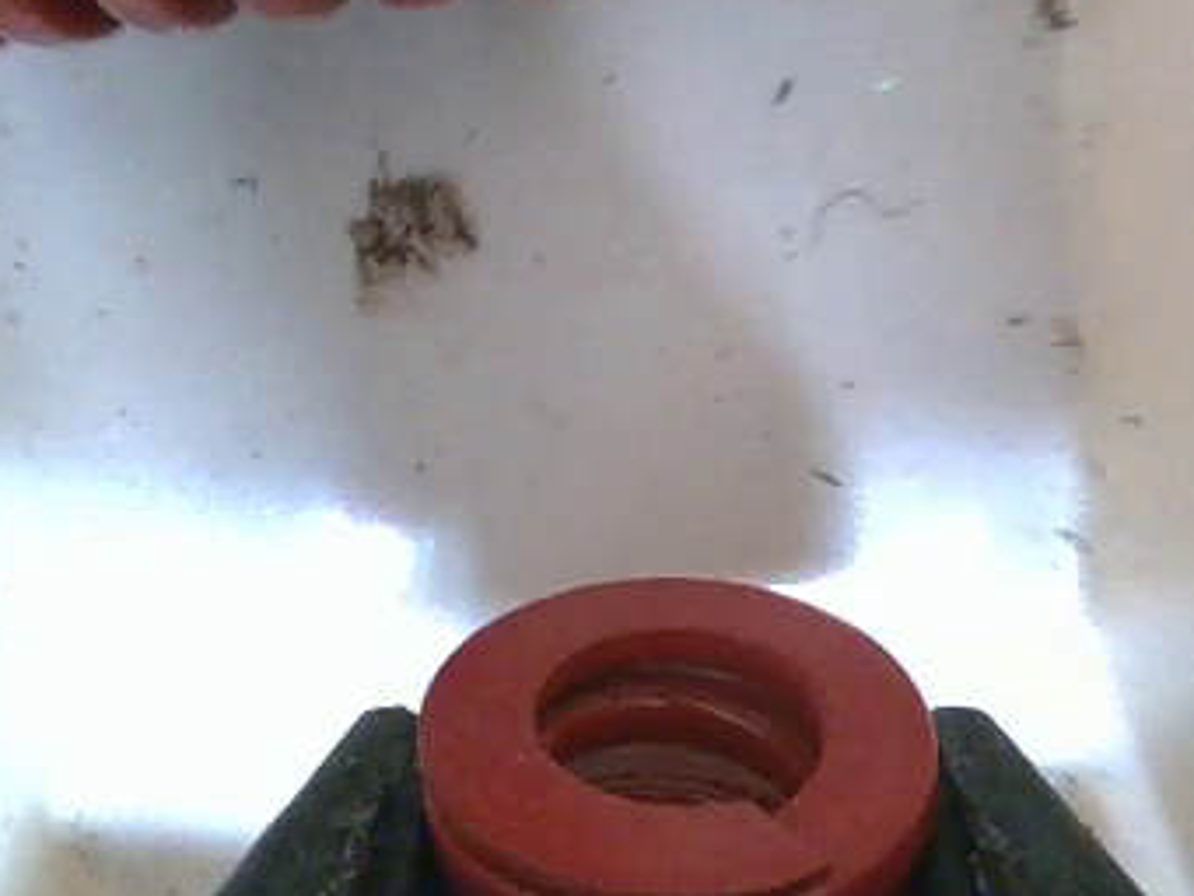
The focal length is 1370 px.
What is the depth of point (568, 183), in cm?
10.5
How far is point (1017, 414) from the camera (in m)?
0.112
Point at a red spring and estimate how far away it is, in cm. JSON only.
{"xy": [677, 771], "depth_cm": 9.0}
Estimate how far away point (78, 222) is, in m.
0.105
